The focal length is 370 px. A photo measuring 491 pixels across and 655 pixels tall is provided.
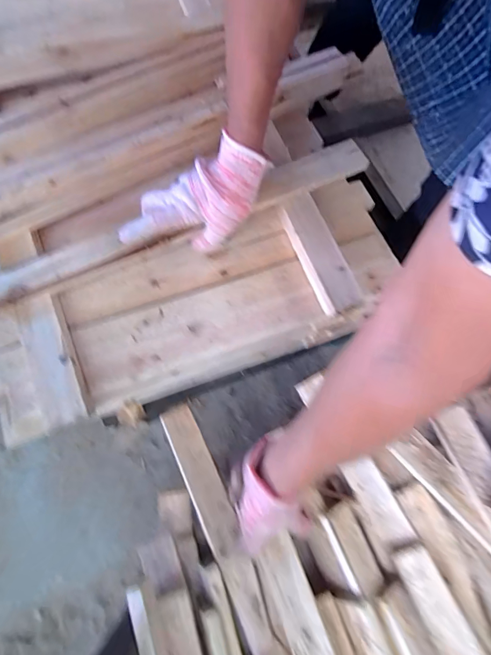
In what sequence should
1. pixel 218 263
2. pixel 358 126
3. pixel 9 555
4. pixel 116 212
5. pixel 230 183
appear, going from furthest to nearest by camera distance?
pixel 358 126 → pixel 9 555 → pixel 116 212 → pixel 218 263 → pixel 230 183

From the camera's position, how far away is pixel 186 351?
430mm

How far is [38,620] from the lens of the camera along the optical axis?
633 millimetres

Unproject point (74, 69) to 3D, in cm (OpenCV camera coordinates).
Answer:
(-24.8, -37.5, 54.1)

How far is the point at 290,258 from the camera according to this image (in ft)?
1.570

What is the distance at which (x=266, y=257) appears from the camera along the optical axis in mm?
479

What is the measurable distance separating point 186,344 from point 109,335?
0.090 meters

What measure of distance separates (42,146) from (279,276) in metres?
0.327

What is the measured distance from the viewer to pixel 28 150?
0.447 meters

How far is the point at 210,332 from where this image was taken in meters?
0.439

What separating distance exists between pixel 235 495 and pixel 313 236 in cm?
32.3

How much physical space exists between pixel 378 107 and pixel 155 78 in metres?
0.679

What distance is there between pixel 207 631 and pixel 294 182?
0.530 m

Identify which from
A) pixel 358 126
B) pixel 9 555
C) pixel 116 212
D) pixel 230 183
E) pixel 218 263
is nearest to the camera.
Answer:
pixel 230 183

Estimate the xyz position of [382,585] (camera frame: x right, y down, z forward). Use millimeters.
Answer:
(157, 295, 426)

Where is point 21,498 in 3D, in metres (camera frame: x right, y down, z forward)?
(-0.407, 0.310, 0.678)

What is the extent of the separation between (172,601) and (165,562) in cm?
4.0

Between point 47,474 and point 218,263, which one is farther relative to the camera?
point 47,474

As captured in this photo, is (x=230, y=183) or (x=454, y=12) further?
(x=454, y=12)

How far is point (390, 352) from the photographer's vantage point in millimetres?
229

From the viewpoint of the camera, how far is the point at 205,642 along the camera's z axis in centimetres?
40.1

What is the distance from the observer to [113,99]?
486 millimetres

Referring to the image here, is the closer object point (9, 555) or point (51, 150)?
point (51, 150)
